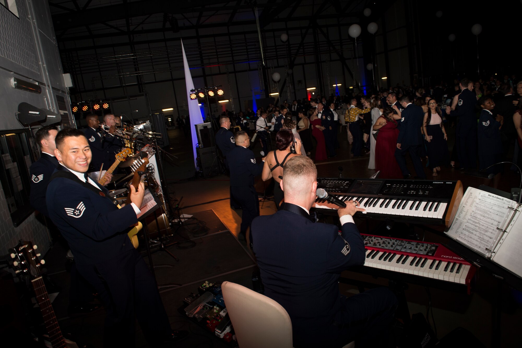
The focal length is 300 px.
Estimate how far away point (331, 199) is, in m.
2.13
